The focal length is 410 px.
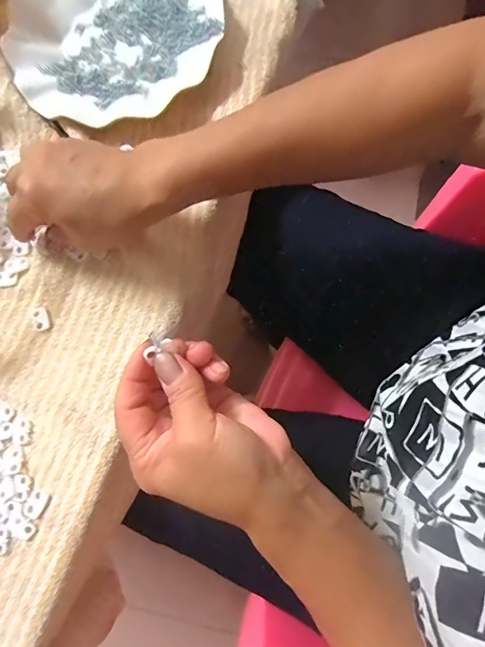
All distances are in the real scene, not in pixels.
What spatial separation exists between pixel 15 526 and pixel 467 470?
0.987 ft

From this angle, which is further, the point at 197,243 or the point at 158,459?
the point at 197,243

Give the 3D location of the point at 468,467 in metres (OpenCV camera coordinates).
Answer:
(0.122, 0.077, 0.213)

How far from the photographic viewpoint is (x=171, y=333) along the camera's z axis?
32.0 centimetres

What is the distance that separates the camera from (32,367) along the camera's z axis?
319 millimetres

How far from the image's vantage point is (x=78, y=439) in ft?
0.996

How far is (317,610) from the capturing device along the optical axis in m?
0.248

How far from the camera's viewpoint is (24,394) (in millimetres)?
313

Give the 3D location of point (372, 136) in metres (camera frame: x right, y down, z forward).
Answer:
(0.077, -0.111, 0.243)

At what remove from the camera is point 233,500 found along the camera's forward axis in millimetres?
209

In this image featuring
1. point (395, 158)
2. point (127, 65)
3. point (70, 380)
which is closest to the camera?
point (395, 158)

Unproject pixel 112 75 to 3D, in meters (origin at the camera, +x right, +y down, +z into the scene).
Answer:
(-0.113, -0.215, 0.365)

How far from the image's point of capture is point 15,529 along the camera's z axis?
0.293m

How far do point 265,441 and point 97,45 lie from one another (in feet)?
1.231

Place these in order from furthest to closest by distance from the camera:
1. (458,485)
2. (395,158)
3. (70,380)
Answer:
(70,380) > (395,158) > (458,485)

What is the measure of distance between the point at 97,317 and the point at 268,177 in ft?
0.551

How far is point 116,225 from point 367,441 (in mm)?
246

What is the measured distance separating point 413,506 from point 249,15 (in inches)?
16.35

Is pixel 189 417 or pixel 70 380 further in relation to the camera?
pixel 70 380

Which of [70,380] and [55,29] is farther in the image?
[55,29]

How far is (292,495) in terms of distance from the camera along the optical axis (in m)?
0.224

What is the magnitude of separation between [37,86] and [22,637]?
424mm

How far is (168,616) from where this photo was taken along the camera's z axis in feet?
2.484
